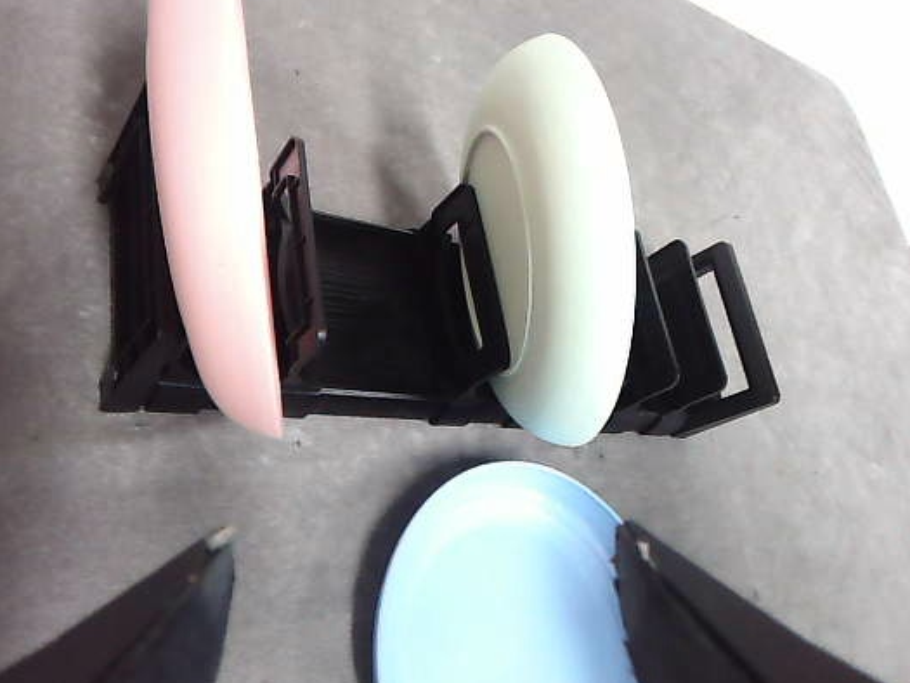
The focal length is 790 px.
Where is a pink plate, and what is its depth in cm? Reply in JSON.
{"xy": [198, 78], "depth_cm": 22.2}
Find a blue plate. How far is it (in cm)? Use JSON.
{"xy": [503, 668], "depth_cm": 40.3}
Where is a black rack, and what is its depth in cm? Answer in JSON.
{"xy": [380, 338], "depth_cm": 43.5}
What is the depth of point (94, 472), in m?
0.330
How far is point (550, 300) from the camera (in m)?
0.324
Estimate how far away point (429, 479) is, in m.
0.426
